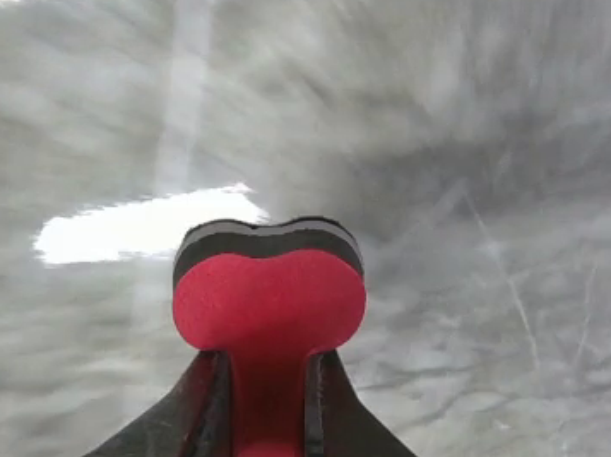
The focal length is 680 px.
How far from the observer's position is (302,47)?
0.18 meters

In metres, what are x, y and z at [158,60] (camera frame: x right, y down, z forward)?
(-0.041, -0.046, 0.188)

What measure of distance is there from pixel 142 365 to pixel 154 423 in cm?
13.5

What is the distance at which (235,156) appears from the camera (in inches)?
7.77

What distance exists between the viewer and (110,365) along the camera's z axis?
225 mm

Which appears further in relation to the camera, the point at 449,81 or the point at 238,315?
the point at 449,81

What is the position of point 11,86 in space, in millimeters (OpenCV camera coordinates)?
(-84, -40, 193)

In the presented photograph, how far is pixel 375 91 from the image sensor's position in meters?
0.19

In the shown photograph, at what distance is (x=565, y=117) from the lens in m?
0.19

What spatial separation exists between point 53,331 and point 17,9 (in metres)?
0.10

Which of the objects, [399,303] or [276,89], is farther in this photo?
[399,303]

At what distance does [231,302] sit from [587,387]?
0.15 metres

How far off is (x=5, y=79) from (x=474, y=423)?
0.601ft

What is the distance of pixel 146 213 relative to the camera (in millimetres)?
205

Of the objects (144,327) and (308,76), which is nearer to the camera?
(308,76)

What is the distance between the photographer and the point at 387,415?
0.23m

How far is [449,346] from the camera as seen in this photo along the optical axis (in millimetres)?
216
